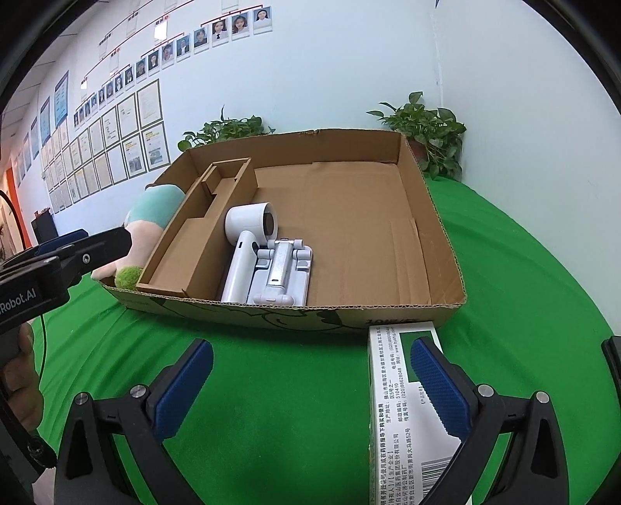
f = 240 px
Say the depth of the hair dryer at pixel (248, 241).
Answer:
27.6 cm
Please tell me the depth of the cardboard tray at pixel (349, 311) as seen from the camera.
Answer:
18.4 cm
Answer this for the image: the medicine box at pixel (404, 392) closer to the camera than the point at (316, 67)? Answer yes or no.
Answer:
yes
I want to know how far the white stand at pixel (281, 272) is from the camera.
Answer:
26.4 cm
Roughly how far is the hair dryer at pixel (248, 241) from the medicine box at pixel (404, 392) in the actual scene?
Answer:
22.7 cm
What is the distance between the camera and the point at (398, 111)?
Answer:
84.6 cm
